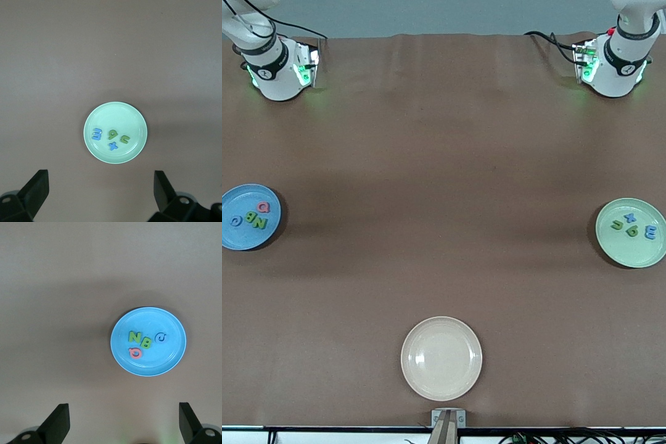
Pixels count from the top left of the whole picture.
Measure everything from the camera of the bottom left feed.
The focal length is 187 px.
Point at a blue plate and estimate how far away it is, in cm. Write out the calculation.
Location: (171, 359)
Opposite edges: (110, 341), (186, 341)
Apparent size = 186 - 110 = 76 px
Actual size: about 20.0 cm
Depth = focal length * actual size / apparent size = 187 * 20.0 / 76 = 49.2 cm
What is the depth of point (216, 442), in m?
0.095
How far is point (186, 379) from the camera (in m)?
0.558
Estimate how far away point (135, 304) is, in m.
0.477
